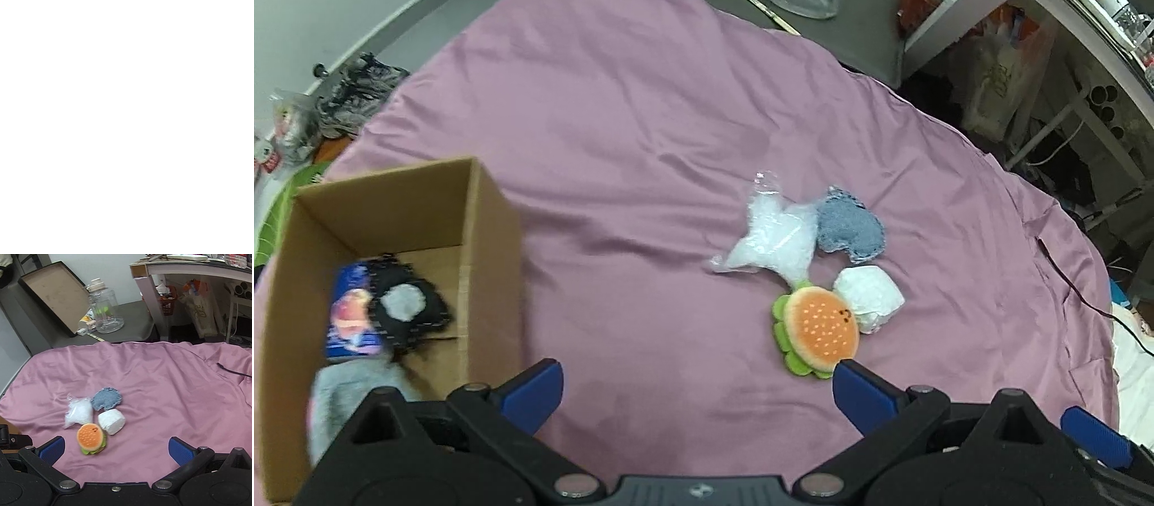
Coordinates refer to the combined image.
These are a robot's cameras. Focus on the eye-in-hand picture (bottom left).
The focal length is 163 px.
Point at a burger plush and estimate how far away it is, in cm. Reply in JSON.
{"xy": [91, 436], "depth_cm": 27.4}
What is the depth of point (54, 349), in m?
0.576
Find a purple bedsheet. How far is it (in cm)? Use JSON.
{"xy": [166, 389], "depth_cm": 31.1}
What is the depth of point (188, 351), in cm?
35.0
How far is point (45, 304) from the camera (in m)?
0.580
